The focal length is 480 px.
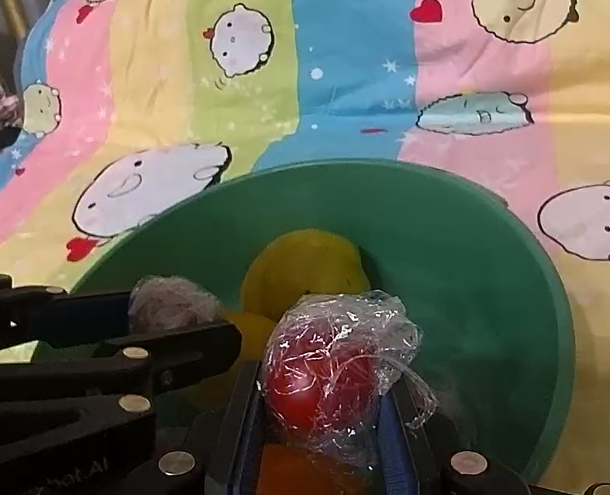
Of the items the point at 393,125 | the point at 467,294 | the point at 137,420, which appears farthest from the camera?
the point at 393,125

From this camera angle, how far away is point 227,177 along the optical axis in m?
0.393

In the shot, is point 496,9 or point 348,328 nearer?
point 348,328

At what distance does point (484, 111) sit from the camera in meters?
0.397

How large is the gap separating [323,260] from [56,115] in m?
0.533

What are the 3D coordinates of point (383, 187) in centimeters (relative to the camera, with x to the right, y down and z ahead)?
(3.6, -2.7, 21.6)

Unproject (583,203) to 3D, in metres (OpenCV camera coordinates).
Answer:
(0.175, -0.028, 0.262)

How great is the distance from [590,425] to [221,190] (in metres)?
0.204

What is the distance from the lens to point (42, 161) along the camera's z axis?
542mm

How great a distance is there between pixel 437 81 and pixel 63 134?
0.473 meters

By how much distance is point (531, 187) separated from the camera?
0.286 metres

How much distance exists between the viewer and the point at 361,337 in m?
0.103

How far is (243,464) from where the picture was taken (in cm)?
7.8

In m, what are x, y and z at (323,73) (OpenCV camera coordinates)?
(0.017, -0.166, 0.434)

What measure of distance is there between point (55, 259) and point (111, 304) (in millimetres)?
255

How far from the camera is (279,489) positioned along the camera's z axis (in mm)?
134

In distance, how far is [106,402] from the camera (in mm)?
92

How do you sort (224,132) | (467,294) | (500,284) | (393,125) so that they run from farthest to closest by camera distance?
(224,132) → (393,125) → (467,294) → (500,284)

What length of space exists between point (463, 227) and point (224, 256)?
12.2 centimetres

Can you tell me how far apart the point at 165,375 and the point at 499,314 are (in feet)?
0.407

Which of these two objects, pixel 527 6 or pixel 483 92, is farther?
pixel 483 92

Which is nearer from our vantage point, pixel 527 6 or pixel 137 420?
pixel 137 420

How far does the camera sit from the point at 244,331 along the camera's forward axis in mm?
195
